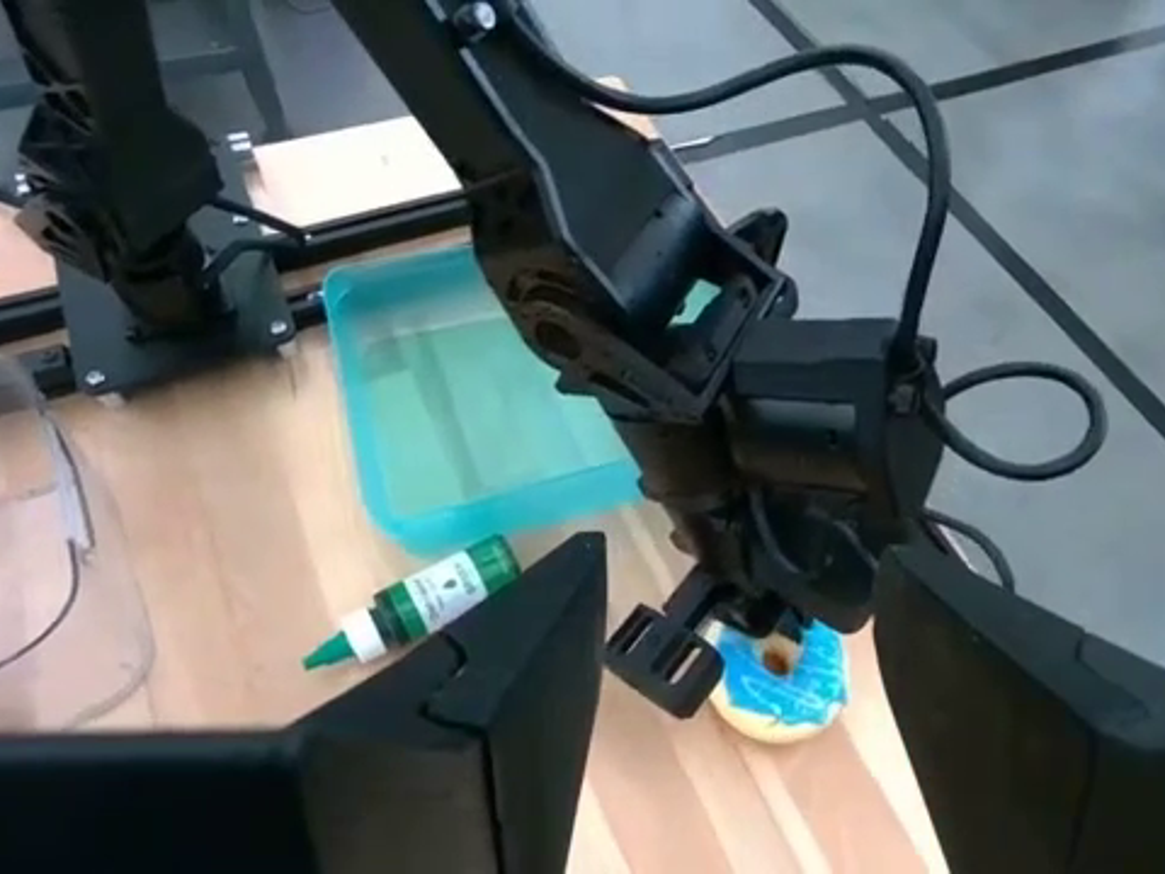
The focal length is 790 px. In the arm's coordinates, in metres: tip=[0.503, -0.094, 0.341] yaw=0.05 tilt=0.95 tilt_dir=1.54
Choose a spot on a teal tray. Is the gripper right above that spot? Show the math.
Teal tray: pixel (472, 399)
Where the gripper would land: (618, 850)
Offset right in the image ≈ -0.111 m
Offset up in the image ≈ 0.269 m
Image right, in the arm's axes = (cos(yaw), sin(yaw)) = (cos(0.05), sin(0.05)) = (0.999, 0.050)
Image up, in the arm's axes = (-sin(yaw), cos(yaw)) = (-0.050, 0.999)
Move = offset right × image right + offset up × image up = -0.111 × (0.999, 0.050) + 0.269 × (-0.050, 0.999) = (-0.124, 0.263) m
Goal = tip + move = (0.503, -0.094) + (-0.124, 0.263) = (0.379, 0.169) m
Length of the move = √((-0.124)² + 0.263²) = 0.291 m
Lined up (within 0.02 m)? 0.291 ≥ 0.02, so no
